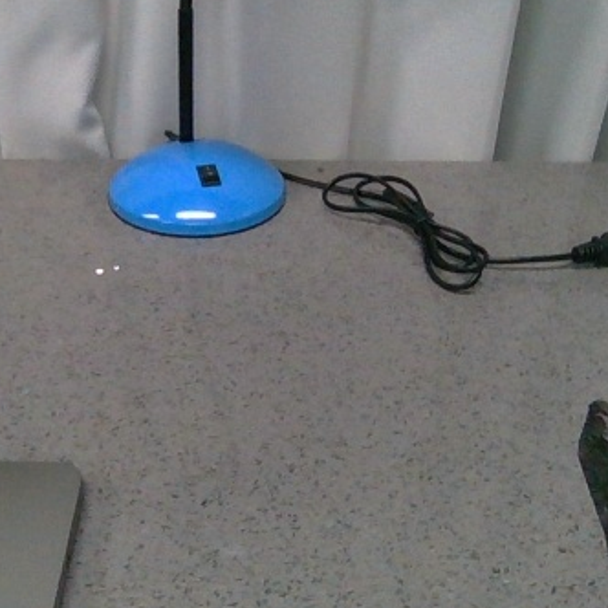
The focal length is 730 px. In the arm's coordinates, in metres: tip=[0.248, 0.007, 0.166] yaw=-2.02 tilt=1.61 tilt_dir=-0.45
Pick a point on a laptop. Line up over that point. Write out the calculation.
Laptop: pixel (13, 541)
Where the gripper would land: below the image
Offset right in the image: about -0.093 m
Offset up in the image: about 0.134 m
Image right, in the arm's axes = (cos(yaw), sin(yaw)) = (cos(-2.02), sin(-2.02)) = (-0.434, -0.901)
Image up, in the arm's axes = (-sin(yaw), cos(yaw)) = (0.901, -0.434)
Move = offset right * image right + offset up * image up = -0.093 * (-0.434, -0.901) + 0.134 * (0.901, -0.434) = (0.161, 0.026) m
Target = tip + move = (0.248, 0.007) + (0.161, 0.026) = (0.409, 0.033) m
Length of the move = sqrt(0.161^2 + 0.026^2) = 0.163 m
Lined up before the move (within 0.02 m)? 0.163 >= 0.02, so no
